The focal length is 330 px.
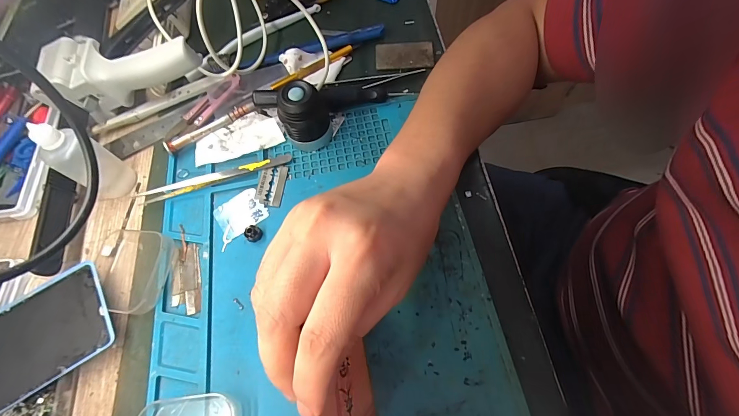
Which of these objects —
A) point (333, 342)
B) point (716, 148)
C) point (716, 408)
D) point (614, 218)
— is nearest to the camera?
point (333, 342)

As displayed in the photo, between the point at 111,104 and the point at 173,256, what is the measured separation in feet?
0.56

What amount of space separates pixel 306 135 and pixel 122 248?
0.600 feet

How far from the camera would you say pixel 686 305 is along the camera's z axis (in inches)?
10.75

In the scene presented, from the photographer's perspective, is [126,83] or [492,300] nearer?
[492,300]

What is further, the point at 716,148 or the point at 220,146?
the point at 220,146

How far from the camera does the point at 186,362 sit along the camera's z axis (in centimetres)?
23.3

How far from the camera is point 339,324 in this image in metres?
0.14

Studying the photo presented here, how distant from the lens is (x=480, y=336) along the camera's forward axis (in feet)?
0.76

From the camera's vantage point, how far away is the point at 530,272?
467mm

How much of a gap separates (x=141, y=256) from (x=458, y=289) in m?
0.26

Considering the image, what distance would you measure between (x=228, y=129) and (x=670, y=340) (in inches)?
17.03

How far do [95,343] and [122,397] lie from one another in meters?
0.04

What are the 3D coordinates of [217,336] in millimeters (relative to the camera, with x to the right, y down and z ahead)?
(-112, 95, 242)

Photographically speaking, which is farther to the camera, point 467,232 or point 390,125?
point 390,125

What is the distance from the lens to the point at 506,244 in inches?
10.32

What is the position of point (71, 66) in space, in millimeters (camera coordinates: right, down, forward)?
(-268, -127, 296)

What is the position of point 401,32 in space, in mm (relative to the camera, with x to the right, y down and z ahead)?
(35, -193, 363)

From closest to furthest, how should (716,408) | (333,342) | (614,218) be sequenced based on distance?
(333,342) → (716,408) → (614,218)

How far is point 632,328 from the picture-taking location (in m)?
0.30

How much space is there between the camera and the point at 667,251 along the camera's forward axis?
28.9 cm

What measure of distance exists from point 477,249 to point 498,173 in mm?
332

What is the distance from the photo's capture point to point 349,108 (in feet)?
1.05
